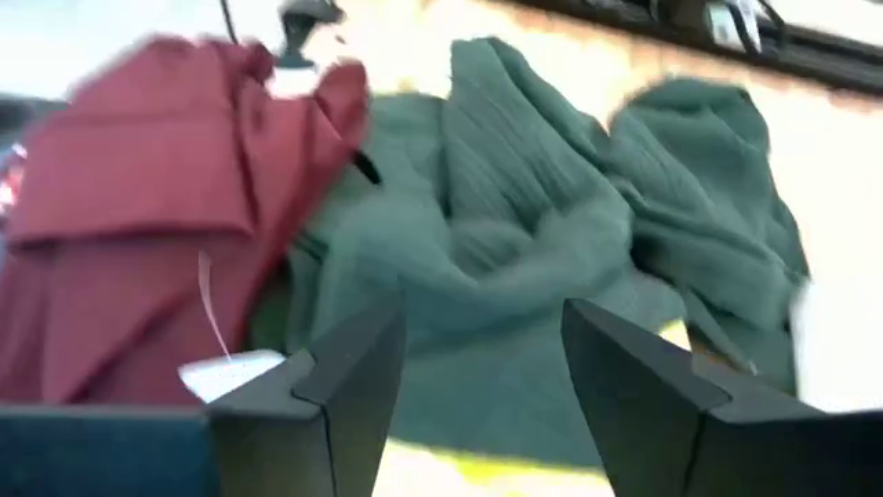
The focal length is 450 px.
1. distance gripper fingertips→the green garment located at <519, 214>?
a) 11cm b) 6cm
a
